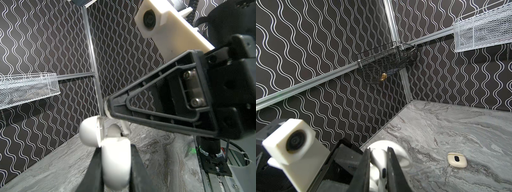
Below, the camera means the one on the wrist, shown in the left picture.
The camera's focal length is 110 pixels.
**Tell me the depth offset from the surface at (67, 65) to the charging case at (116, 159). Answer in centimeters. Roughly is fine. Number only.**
-69

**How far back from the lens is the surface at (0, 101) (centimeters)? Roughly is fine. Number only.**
35

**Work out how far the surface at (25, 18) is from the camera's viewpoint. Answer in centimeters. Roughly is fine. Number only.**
53

